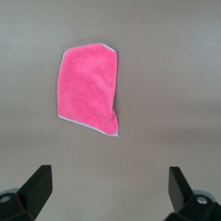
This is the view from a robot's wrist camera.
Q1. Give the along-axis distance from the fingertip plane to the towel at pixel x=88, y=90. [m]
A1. 0.406m

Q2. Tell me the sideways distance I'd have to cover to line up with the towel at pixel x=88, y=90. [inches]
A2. 3.6in left

